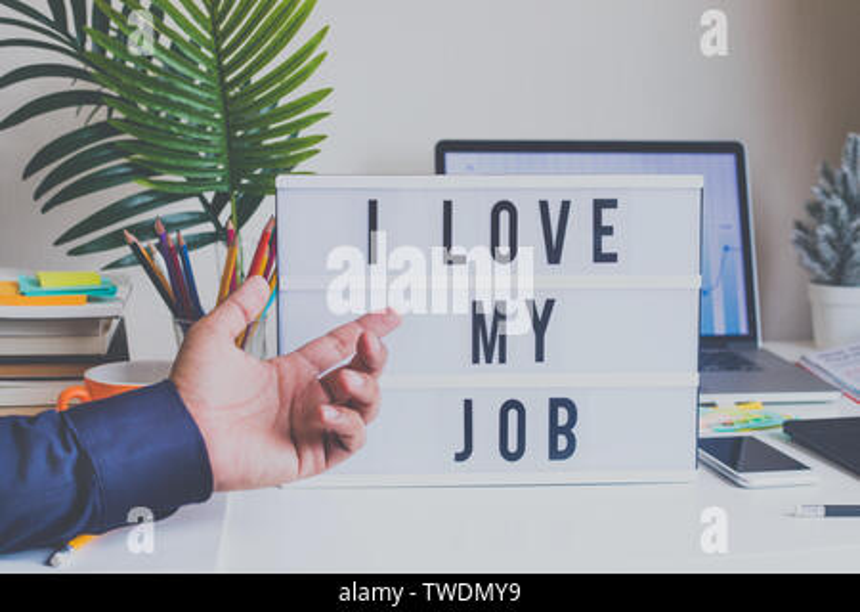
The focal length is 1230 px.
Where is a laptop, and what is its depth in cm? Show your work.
Position in the image: (719, 247)
Edges: (448, 140), (838, 396)
Size in pixels = sqrt((838 - 448)**2 + (396 - 140)**2) = 467 px
Real size ~ 46.1 cm
Distance from the camera = focal length * real size / size in pixels = 1230 * 46.1 / 467 = 121.4 cm
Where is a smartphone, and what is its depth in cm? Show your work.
Position in the image: (753, 461)
Edges: (700, 448), (815, 479)
Size in pixels = sqrt((815 - 700)**2 + (479 - 448)**2) = 119 px
Real size ~ 8.2 cm
Distance from the camera = focal length * real size / size in pixels = 1230 * 8.2 / 119 = 84.8 cm
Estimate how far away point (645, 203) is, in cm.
83.8
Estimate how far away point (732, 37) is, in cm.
126.6
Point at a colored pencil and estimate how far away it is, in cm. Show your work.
Position in the image: (172, 268)
Edges: (157, 218), (188, 316)
Size in pixels = sqrt((188 - 157)**2 + (316 - 218)**2) = 103 px
Real size ~ 7.4 cm
Distance from the camera = focal length * real size / size in pixels = 1230 * 7.4 / 103 = 88.4 cm
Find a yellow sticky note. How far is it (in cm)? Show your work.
Position in the image: (67, 280)
Edges: (39, 280), (100, 280)
Size in pixels = 100 - 39 = 61 px
Real size ~ 4.7 cm
Distance from the camera = focal length * real size / size in pixels = 1230 * 4.7 / 61 = 94.8 cm
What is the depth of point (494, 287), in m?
0.834
